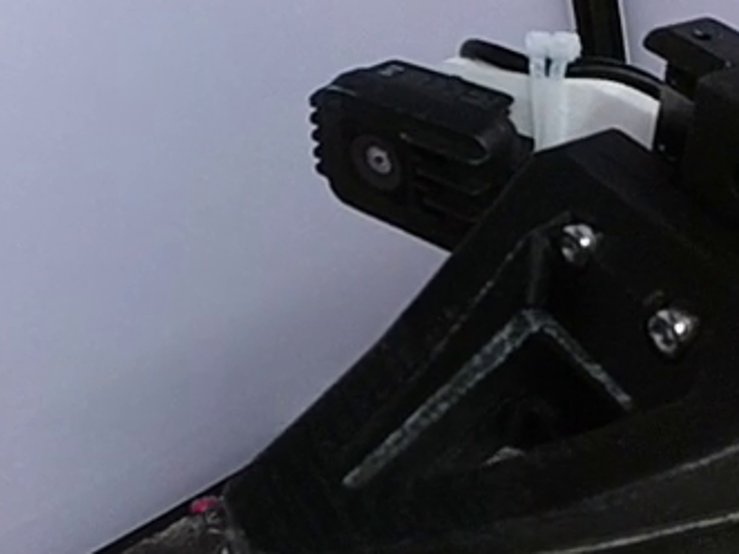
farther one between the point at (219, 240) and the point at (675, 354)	the point at (219, 240)
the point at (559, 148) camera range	127mm
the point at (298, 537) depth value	96mm
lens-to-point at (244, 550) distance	97mm
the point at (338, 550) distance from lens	94mm
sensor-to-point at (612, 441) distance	94mm
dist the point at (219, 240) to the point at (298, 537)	423mm
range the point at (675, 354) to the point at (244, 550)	64mm
